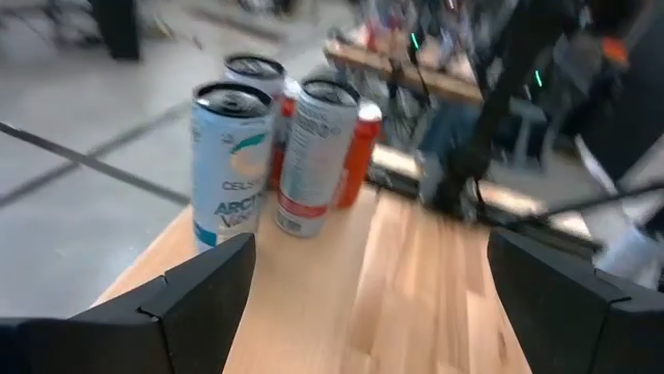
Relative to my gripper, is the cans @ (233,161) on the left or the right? Left!
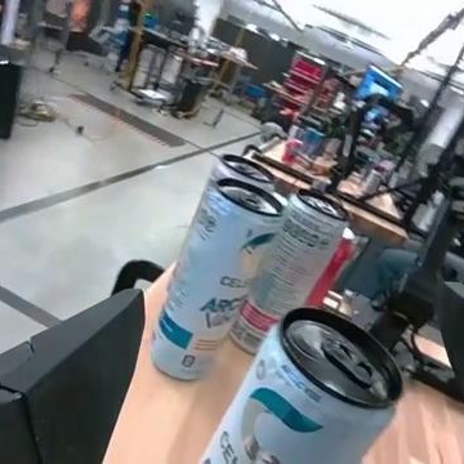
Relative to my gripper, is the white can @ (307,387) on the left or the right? Right!
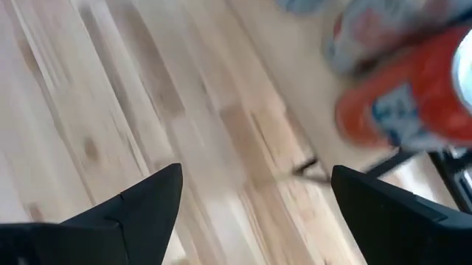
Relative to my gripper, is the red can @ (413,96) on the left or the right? Right!
